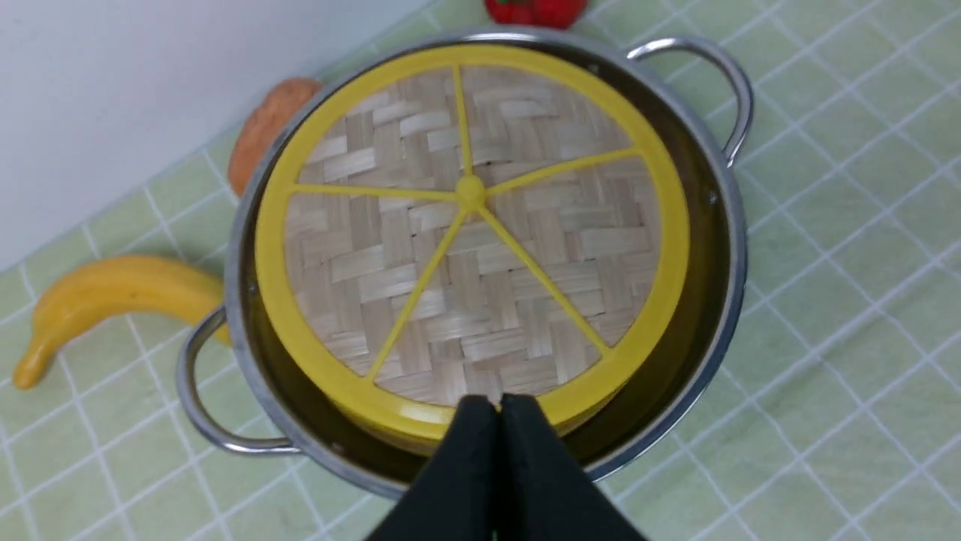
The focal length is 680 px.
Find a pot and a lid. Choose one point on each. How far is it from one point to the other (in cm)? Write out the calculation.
Pot: pixel (662, 389), depth: about 32.6 cm
Lid: pixel (471, 219), depth: about 31.5 cm
Difference across the image: about 12.2 cm
Depth difference = 32.6 - 31.5 = 1.1 cm
Straight-line distance = sqrt(difference across the image^2 + depth difference^2) = sqrt(12.2^2 + 1.1^2) = 12.2 cm
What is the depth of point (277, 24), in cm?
44.8
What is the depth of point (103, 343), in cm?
42.5
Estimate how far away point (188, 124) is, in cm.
46.3
